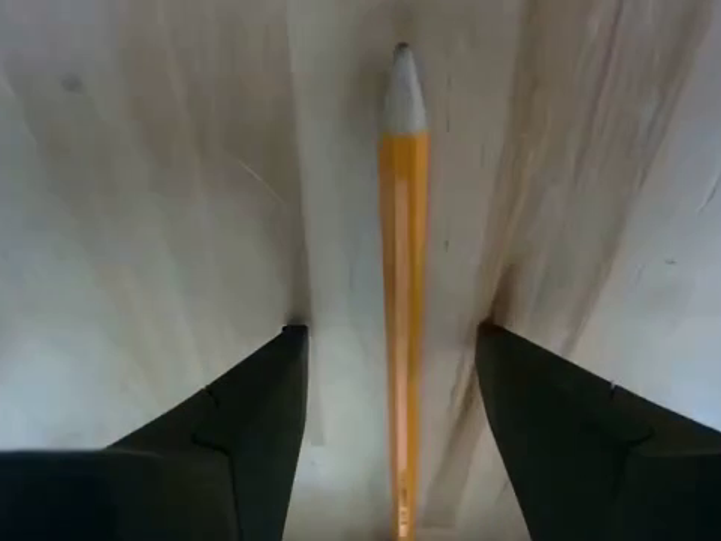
For this image, determine the depth of the surface at (x=23, y=193). Report lengths in m. Round it. Answer in JSON.
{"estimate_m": 0.09}
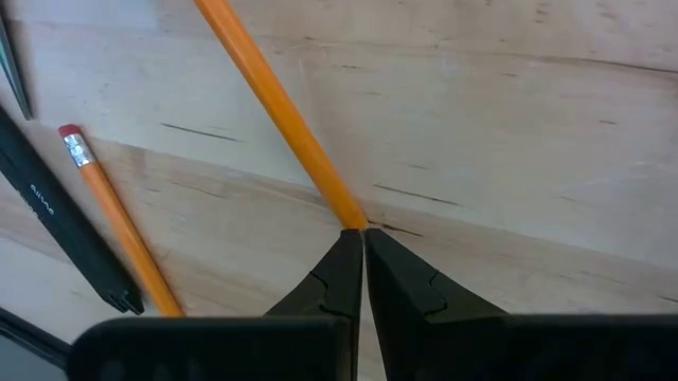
For this image, determine the depth of the surface at (x=245, y=130). Report lengths in m. Round it. Answer in JSON.
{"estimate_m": 0.12}
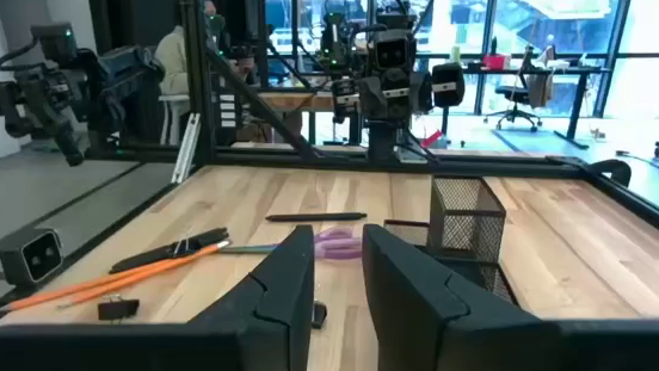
For this image, determine the depth of the surface at (x=74, y=70). Report lengths in m. Round it. Answer in JSON.
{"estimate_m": 0.70}
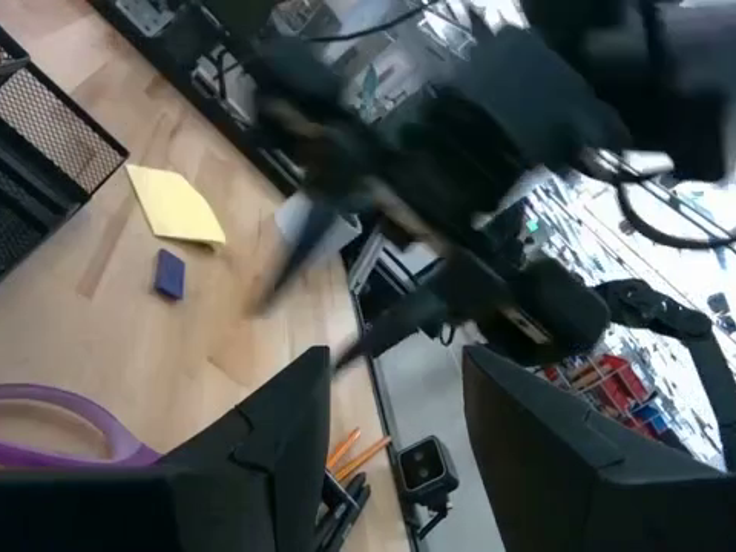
For this image, determine the depth of the surface at (x=673, y=149). Report lengths in m. Round it. Answer in JSON.
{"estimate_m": 0.21}
